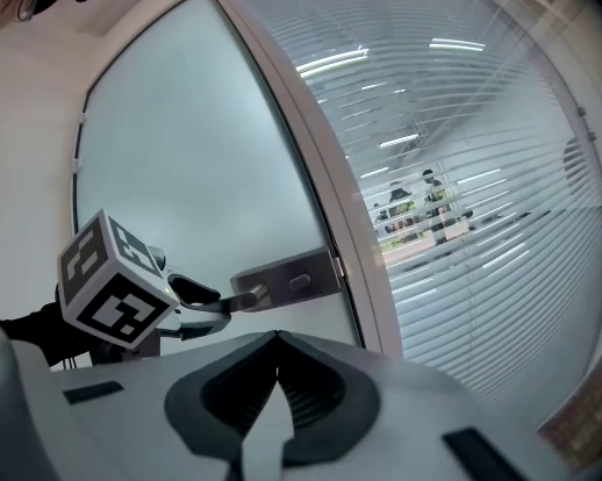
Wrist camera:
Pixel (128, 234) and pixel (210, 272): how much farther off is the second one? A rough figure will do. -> approx. 19 cm
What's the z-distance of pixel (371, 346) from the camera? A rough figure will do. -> approx. 23 cm
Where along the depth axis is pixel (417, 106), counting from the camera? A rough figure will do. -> approx. 24 cm
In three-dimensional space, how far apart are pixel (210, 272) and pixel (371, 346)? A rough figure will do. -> approx. 30 cm
